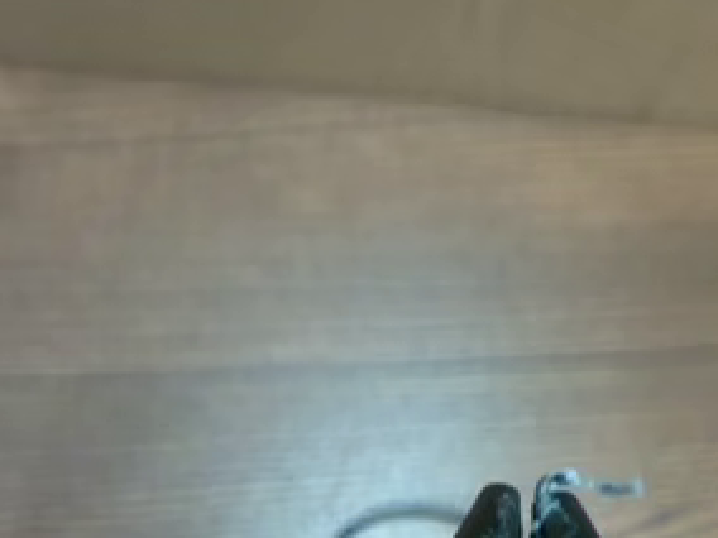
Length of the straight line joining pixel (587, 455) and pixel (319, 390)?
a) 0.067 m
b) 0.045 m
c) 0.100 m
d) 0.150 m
d
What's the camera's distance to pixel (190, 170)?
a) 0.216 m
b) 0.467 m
b
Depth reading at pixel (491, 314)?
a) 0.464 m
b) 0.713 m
a
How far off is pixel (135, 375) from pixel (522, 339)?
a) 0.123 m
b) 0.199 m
b
